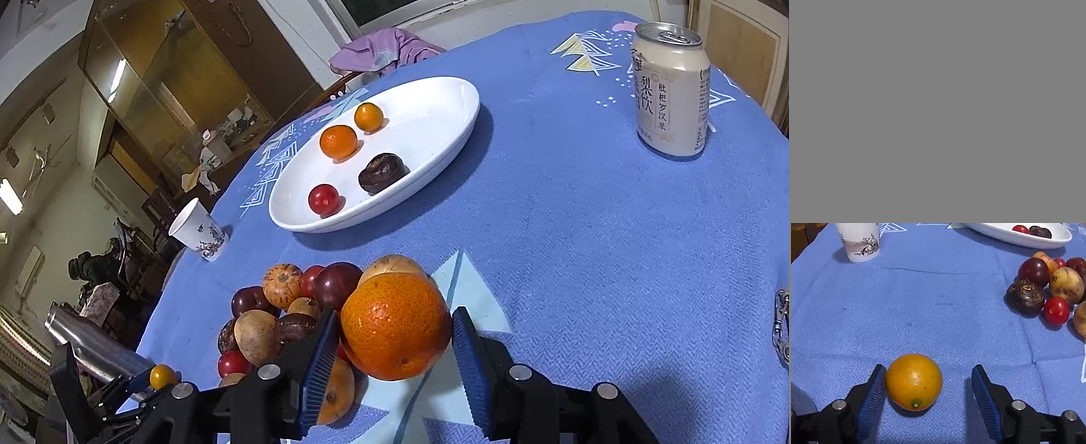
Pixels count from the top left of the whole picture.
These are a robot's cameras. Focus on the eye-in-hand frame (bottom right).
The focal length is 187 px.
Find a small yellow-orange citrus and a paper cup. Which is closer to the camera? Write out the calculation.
Small yellow-orange citrus: at (914, 381), depth ≈ 9.2 cm
Paper cup: at (859, 229), depth ≈ 21.3 cm
Depths: 9.2 < 21.3
Closer to the camera: small yellow-orange citrus
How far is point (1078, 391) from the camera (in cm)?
11.6
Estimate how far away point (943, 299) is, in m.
0.193
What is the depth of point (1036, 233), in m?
0.277
